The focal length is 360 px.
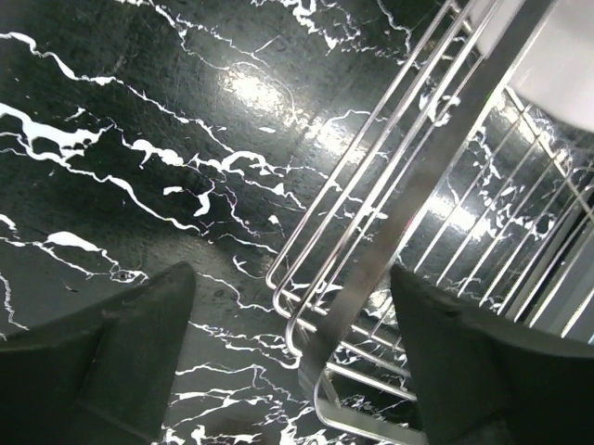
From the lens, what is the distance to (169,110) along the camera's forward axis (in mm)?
206

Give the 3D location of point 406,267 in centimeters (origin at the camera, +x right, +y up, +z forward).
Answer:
(9.0, -3.5, 30.0)

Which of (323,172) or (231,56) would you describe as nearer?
(231,56)

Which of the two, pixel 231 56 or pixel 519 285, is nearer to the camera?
pixel 231 56

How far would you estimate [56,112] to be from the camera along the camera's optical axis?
0.618 feet

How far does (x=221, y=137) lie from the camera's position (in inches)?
8.66

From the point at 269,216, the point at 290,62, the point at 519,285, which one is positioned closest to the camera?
the point at 290,62

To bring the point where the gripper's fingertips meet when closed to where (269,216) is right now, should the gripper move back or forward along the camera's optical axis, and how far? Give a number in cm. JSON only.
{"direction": "forward", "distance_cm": 9.7}

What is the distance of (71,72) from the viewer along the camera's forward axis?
7.30 inches

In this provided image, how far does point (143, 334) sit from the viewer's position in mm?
99

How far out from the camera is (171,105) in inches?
8.10

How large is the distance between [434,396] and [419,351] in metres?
0.015

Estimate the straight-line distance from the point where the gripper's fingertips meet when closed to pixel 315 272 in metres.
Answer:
0.124

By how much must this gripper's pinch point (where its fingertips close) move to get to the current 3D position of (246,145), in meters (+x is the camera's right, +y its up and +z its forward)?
(-0.031, 0.070, 0.077)

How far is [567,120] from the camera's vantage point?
0.159m

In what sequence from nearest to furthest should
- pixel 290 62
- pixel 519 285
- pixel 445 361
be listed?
1. pixel 445 361
2. pixel 290 62
3. pixel 519 285

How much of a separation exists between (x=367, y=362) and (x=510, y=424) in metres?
0.262

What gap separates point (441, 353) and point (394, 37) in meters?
0.212

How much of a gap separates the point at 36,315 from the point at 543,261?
426 millimetres

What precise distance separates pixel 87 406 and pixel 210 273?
0.172 metres

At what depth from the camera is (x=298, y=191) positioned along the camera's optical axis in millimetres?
248

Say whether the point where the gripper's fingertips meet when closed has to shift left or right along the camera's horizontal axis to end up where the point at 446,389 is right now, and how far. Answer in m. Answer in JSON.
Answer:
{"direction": "right", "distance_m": 0.042}

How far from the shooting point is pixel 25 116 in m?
0.184

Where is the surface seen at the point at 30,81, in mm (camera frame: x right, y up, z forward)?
(-136, 73, 181)

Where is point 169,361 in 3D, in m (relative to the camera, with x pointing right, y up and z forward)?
(-0.043, -0.045, 0.120)

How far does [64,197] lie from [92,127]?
42 millimetres

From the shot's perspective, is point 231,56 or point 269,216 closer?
point 231,56
